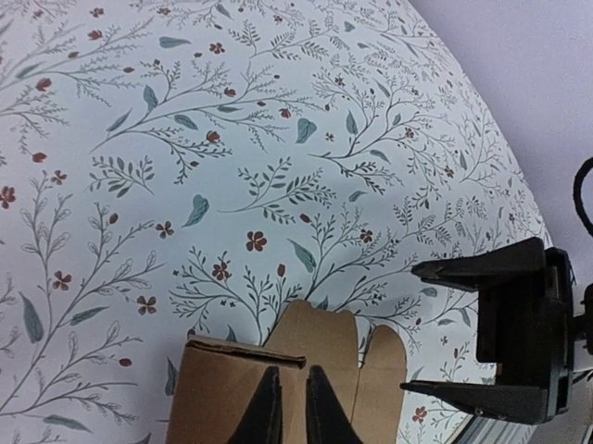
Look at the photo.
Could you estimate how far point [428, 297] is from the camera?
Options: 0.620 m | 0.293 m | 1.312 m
0.293 m
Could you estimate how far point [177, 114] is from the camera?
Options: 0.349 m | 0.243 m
0.243 m
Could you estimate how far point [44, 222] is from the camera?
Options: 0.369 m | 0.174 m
0.174 m
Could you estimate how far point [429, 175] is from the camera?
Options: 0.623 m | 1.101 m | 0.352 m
0.352 m
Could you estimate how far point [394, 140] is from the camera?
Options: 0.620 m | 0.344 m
0.344 m
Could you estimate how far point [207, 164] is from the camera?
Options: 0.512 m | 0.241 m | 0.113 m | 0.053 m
0.241 m
